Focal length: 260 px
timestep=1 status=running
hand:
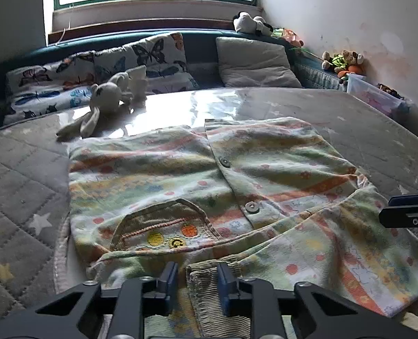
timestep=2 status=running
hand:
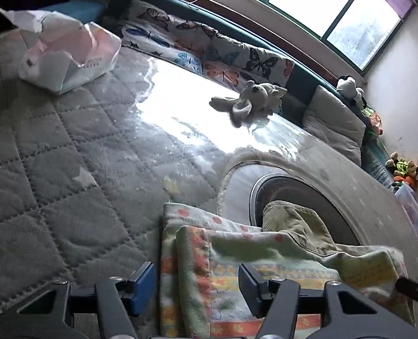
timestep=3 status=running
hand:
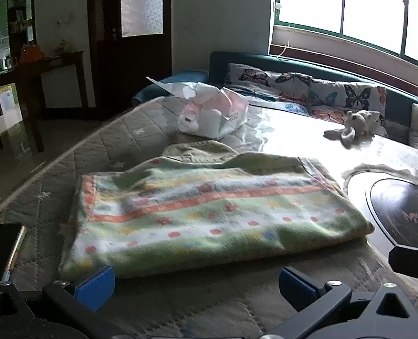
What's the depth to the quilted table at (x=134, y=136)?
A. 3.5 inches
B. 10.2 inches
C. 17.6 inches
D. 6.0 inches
C.
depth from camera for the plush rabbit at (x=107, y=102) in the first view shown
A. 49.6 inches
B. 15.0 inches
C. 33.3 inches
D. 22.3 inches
B.
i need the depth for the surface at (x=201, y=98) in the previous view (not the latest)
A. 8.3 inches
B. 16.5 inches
B.
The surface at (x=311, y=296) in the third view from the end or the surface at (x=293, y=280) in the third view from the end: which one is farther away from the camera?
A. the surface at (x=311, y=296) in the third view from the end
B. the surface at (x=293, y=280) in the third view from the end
B.
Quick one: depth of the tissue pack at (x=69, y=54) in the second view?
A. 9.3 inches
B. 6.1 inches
A.
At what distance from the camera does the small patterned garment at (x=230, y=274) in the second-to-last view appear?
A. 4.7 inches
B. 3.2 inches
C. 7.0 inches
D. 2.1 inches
C.
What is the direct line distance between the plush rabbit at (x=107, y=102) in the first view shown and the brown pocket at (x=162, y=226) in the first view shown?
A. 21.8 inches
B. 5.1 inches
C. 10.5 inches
C.
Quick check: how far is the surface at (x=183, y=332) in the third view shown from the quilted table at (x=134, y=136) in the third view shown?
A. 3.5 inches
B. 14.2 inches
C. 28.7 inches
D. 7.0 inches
B.
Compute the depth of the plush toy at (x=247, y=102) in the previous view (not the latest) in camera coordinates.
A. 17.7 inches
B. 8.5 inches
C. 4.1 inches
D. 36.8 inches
A.
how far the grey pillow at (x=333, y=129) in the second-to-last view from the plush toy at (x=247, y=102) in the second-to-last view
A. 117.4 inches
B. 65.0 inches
B.
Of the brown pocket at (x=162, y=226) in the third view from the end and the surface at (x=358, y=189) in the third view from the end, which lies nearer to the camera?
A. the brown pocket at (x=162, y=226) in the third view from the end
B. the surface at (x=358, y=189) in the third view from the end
A.
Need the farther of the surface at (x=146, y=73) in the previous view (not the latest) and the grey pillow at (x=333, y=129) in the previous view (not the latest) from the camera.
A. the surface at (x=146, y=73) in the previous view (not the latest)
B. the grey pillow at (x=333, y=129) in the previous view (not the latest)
B.
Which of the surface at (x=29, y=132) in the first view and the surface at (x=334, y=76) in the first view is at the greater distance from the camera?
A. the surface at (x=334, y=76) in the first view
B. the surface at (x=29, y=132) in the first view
A.
